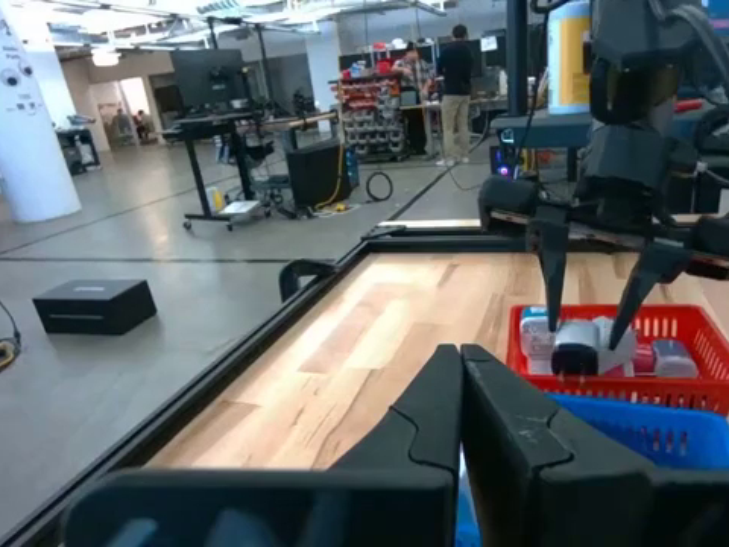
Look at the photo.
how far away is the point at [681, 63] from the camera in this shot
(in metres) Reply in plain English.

The camera is separated from the point at [681, 63] by 0.285 m.

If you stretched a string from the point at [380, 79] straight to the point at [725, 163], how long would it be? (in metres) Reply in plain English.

Measured point to point, the point at [380, 79] and the point at [725, 163] are 4.340 m apart.

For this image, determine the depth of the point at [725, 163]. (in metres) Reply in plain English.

By my estimate, the point at [725, 163] is 0.806 m from the camera.

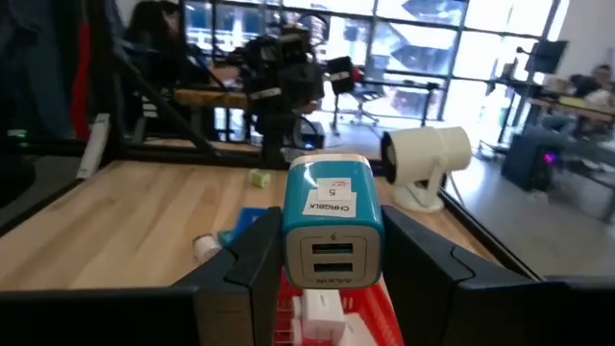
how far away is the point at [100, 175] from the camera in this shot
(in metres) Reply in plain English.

The camera is separated from the point at [100, 175] by 0.626 m.

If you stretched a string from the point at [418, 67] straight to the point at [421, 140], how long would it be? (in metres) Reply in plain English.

Measured point to point, the point at [418, 67] and the point at [421, 140] are 3.923 m apart.

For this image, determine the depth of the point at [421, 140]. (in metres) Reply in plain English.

By my estimate, the point at [421, 140] is 0.615 m from the camera.

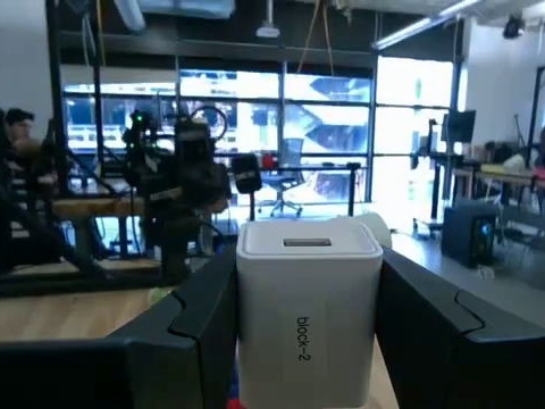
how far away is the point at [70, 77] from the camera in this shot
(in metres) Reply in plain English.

The camera is separated from the point at [70, 77] by 3.559 m.

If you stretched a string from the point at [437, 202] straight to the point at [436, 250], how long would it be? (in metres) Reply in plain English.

Measured point to point, the point at [437, 202] and the point at [436, 250] are 0.544 m apart.

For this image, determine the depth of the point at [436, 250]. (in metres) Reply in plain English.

By my estimate, the point at [436, 250] is 3.569 m from the camera.

